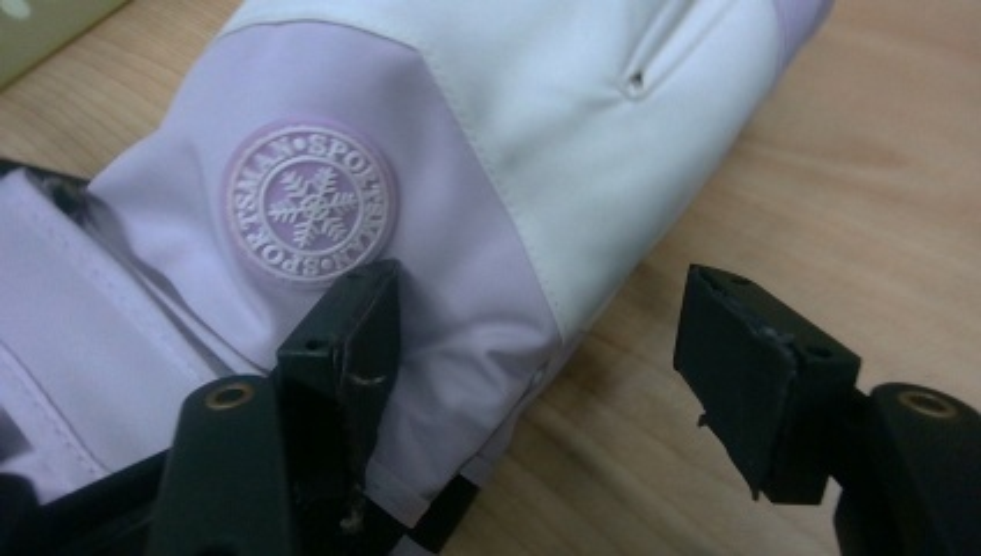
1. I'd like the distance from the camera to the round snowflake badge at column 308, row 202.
Roughly 87mm.
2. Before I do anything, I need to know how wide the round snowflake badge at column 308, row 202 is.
roughly 29mm
